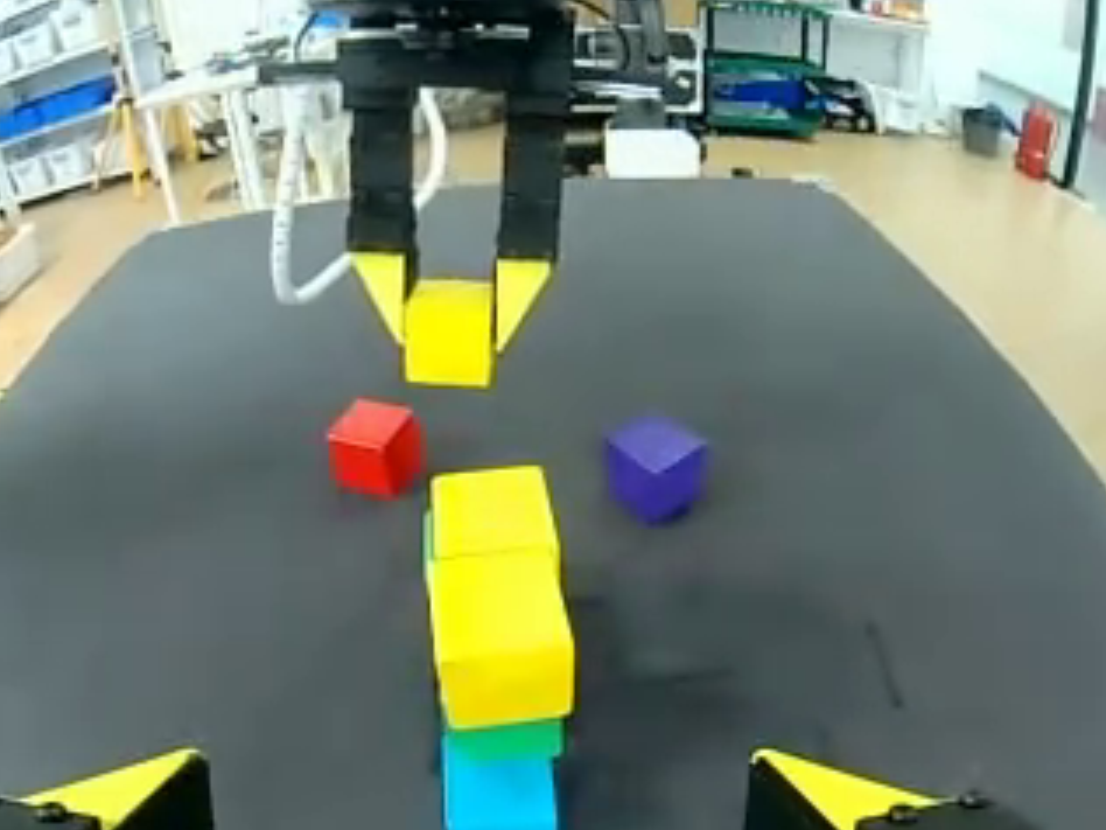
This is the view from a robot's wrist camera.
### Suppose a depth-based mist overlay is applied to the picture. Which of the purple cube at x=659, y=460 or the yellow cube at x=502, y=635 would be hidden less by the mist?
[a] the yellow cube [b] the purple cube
a

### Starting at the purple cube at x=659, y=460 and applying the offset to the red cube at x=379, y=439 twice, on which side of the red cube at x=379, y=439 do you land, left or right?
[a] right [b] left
b

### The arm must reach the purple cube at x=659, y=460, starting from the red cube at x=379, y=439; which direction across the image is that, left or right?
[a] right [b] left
a

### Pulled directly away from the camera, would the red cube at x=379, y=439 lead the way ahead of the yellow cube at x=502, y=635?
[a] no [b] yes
b

